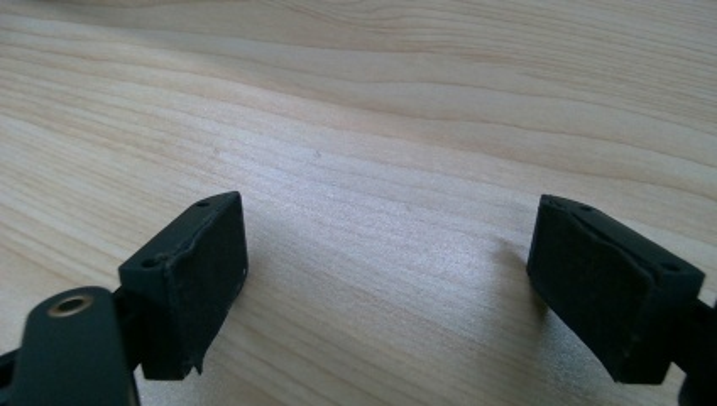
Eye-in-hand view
does the surface at (76, 34) exceed 0.34 m in distance from the camera
Answer: No
Need to know the nearer one: the surface at (628, 43) or the surface at (180, 144).
Answer: The surface at (180, 144) is closer.
How far off is the surface at (120, 29) from whoever took this picture, in meters?
Answer: Approximately 0.146 m.
Which is closest to the camera between the surface at (227, 308) and the surface at (396, 192)?
Answer: The surface at (227, 308) is the nearer one.
What's the depth of the surface at (570, 259) in this frame, in meters?
Answer: Its depth is about 0.077 m.
Estimate the distance that separates the surface at (76, 34) and the surface at (396, 192). Use meters.
Answer: 0.143 m
How far do you reckon the surface at (570, 259) is from the surface at (180, 144), in meters?
Answer: The distance is about 0.117 m.
